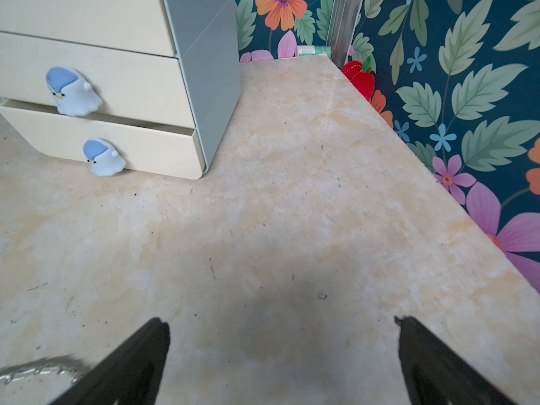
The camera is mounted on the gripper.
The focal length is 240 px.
How far into the scene is the spot at (192, 13), counting from the camera in centimetres?
Answer:
I'd estimate 15.8cm.
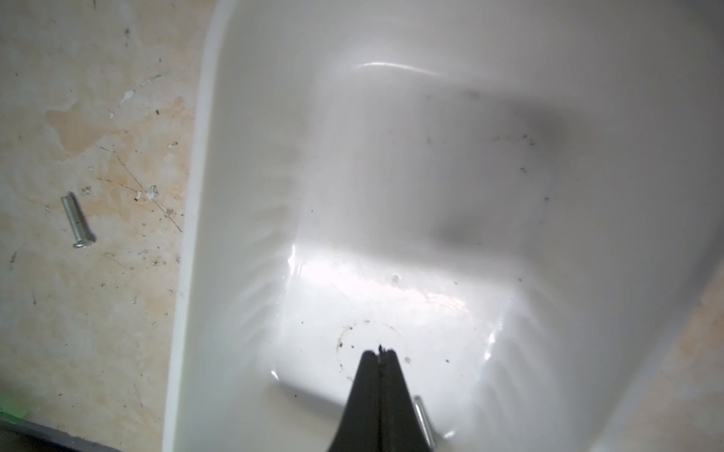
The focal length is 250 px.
How far into the scene is the white box located at (196, 234), counting from the camera in centimetres?
Answer:
I'd estimate 8.9cm.
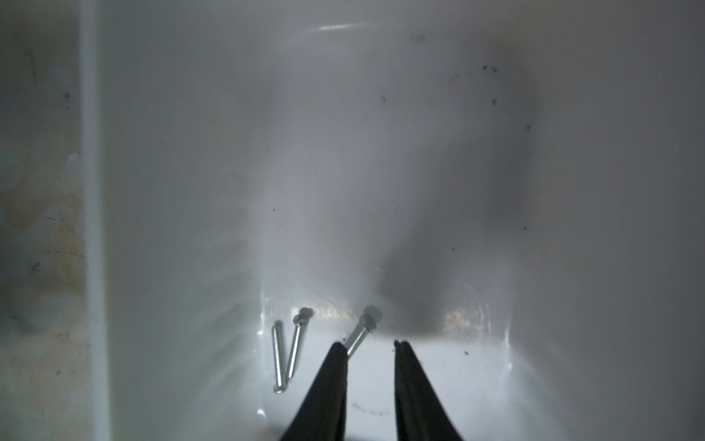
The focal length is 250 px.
How far into the scene is the tub floor located at (381, 191), counting from the camera in centimetres?
Answer:
I'd estimate 12.0cm.
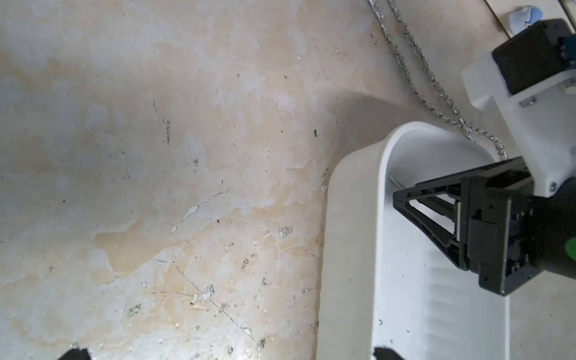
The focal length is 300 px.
How far into the scene is the spot at (123, 93), counting from the camera in centimetres?
Answer:
I'd estimate 18.1cm.
